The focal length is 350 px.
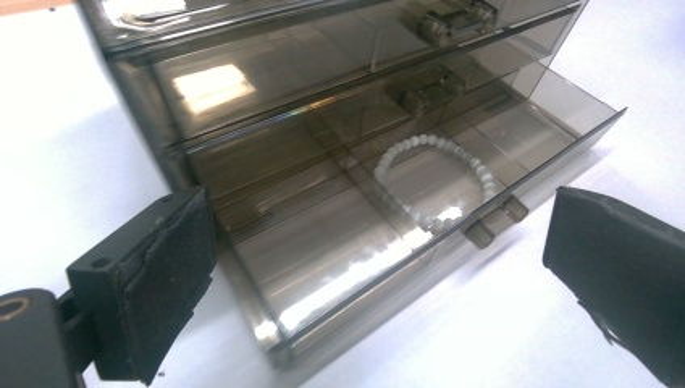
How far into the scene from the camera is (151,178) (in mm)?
186

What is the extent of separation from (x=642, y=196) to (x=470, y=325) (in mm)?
141

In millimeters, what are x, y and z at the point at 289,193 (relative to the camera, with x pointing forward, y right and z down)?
(182, -27, -1)

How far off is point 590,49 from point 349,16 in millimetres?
294

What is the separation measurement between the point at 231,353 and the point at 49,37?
0.27 metres

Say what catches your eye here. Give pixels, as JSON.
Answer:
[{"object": "white bead bracelet", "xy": [433, 183]}]

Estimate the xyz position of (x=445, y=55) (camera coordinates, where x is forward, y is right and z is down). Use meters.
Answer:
(0.152, 0.044, -0.060)

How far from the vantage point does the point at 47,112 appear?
0.690 ft

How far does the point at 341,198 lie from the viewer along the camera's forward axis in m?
0.18

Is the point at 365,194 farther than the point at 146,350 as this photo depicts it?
Yes

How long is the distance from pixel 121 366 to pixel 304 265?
102 millimetres

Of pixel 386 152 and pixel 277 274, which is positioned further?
pixel 386 152

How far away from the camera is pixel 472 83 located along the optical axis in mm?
184

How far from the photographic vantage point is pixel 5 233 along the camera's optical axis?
161 millimetres

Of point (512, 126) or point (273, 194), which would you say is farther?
point (512, 126)

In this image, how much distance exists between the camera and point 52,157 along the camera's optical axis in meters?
0.19

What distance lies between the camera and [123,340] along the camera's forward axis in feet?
0.19

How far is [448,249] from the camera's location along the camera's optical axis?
0.17 m
